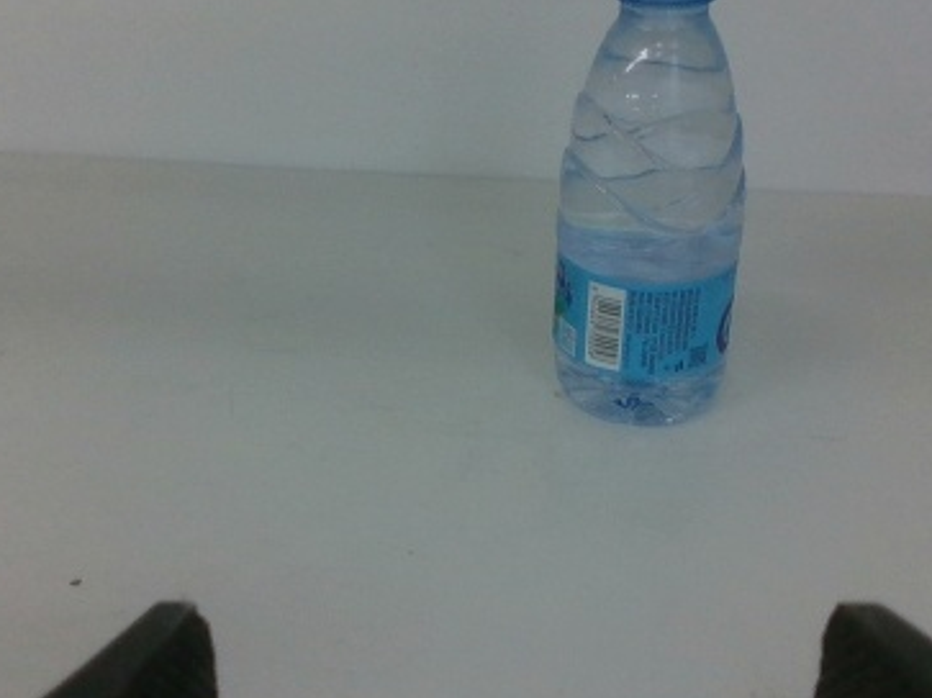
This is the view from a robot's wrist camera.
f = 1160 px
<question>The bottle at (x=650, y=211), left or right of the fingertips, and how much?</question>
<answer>55 mm to the right</answer>
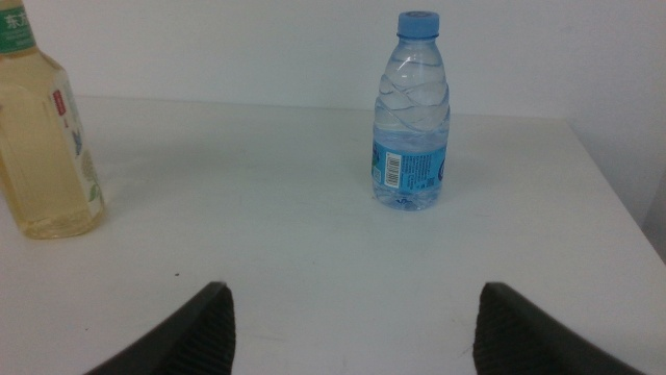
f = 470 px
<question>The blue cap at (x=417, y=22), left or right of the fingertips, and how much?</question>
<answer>55 mm to the right</answer>
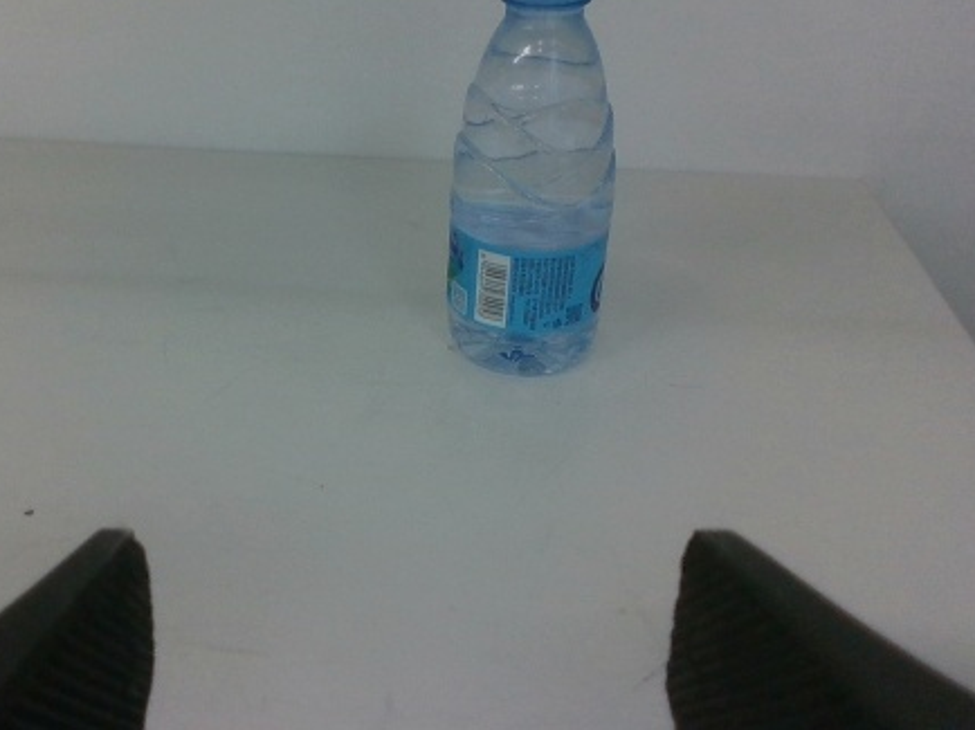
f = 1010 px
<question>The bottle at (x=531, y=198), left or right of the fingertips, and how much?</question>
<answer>55 mm to the right</answer>
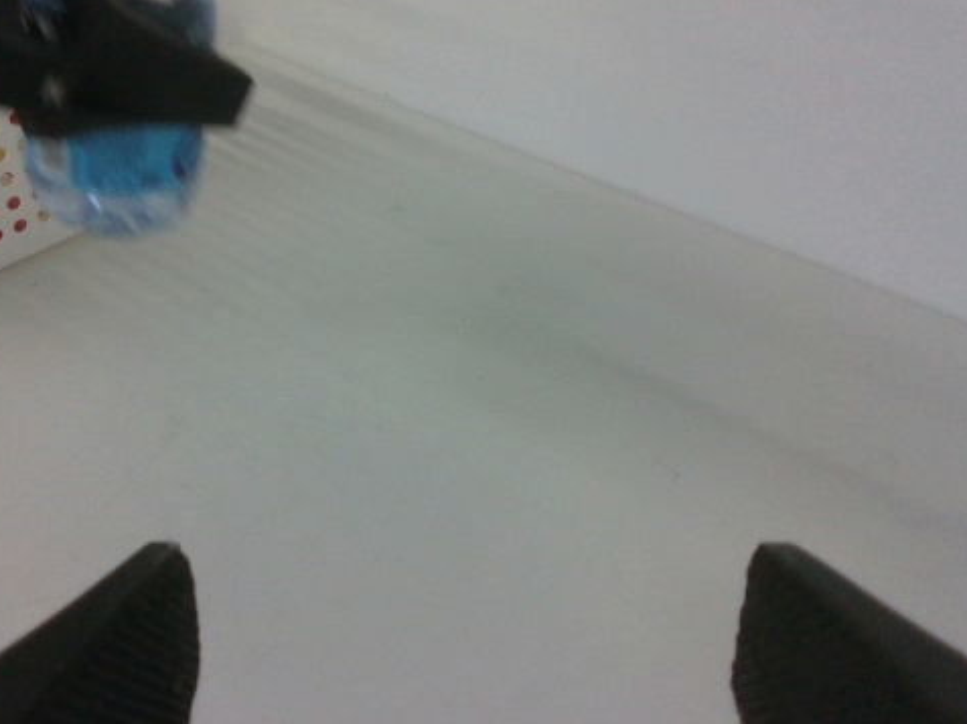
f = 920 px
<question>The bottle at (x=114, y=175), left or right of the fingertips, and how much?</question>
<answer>112 mm to the left</answer>
